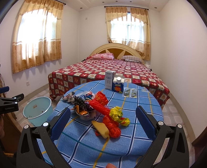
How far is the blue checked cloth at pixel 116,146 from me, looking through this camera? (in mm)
Around 196 millimetres.
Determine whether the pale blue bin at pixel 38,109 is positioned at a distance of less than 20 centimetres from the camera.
no
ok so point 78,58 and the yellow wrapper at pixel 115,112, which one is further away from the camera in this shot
Probably point 78,58.
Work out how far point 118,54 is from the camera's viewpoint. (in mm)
Roughly 2582 millimetres.
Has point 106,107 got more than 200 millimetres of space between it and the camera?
yes
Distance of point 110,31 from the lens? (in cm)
Approximately 236.3 centimetres.
